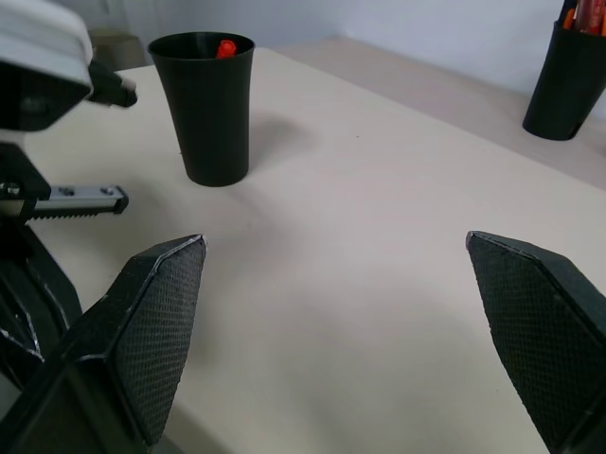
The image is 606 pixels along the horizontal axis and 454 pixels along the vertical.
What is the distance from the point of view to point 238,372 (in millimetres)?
201

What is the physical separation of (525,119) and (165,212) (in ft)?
1.43

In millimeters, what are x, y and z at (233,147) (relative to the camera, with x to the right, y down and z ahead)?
(-56, -66, 311)

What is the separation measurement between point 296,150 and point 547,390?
1.128ft

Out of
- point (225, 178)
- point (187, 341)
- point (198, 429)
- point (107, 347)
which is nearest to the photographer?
point (107, 347)

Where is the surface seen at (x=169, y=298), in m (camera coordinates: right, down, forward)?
(-0.026, 0.015, 0.075)

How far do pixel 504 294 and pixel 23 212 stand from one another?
0.523 feet

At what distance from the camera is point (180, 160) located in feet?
1.22

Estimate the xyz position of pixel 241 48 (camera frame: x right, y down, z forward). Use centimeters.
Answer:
(-4.9, -14.8, 31.1)

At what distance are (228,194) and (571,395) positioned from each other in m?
0.30

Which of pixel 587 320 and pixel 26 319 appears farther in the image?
pixel 26 319

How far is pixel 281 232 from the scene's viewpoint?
0.29m

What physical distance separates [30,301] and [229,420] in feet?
0.37

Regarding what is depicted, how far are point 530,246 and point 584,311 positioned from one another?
22mm

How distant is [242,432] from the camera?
180mm

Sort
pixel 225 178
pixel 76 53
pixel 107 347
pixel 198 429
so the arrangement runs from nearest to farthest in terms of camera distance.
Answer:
pixel 107 347 → pixel 76 53 → pixel 198 429 → pixel 225 178

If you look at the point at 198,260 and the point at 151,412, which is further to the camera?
the point at 198,260

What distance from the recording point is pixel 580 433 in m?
0.06

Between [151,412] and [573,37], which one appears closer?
[151,412]

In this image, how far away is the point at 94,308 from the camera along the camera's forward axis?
0.203ft

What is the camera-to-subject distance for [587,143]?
0.44 metres

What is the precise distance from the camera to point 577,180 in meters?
0.37

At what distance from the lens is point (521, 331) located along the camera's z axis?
0.249 feet
